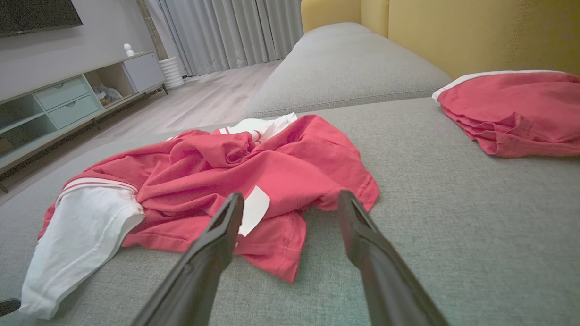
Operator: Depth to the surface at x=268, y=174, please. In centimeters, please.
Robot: Roughly 19.5 cm.
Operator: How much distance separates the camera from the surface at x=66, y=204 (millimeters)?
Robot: Estimated at 207 mm.
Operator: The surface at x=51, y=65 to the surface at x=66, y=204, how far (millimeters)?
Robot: Somewhere around 2606 mm.
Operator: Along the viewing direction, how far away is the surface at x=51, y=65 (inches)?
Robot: 74.6 in from the camera.
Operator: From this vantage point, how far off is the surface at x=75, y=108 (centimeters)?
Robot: It's 177.4 cm away.
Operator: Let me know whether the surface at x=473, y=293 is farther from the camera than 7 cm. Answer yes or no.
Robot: Yes.
